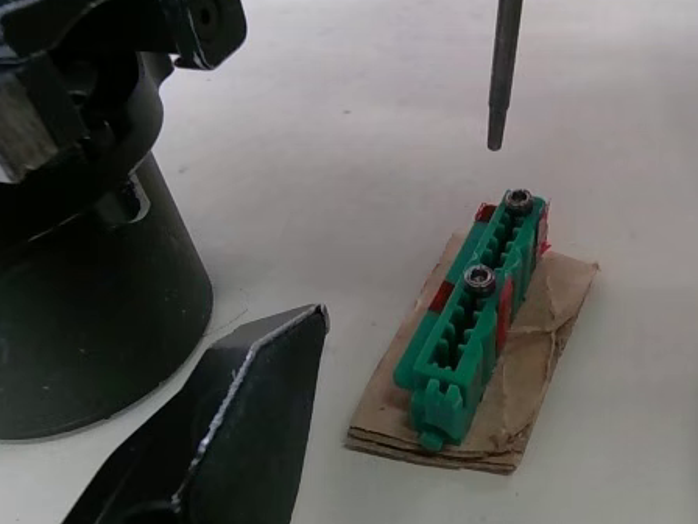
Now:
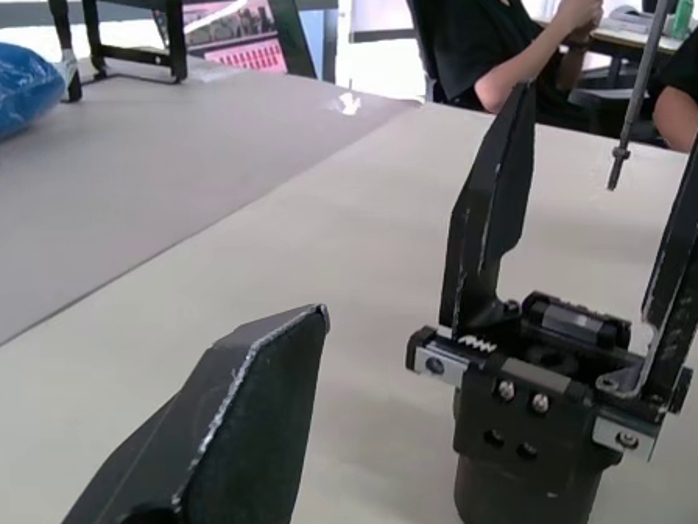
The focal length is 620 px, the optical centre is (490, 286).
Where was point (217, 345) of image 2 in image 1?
on the gripper
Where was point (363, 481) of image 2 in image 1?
out of view
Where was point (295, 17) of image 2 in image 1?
out of view
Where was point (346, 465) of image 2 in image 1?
out of view
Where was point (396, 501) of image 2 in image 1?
out of view
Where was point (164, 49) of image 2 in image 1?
out of view
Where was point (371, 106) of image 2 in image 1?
out of view
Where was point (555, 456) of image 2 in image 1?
out of view
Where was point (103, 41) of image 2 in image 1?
out of view
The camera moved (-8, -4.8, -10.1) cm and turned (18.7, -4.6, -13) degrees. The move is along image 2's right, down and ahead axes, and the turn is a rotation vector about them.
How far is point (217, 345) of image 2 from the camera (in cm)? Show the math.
Same point in image 1: it moves with the camera, so can't triangulate
Depth by eye ~ 7.7 cm
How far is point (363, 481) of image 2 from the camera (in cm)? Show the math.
Same point in image 1: out of view, so can't triangulate
Depth by eye ~ 21.0 cm
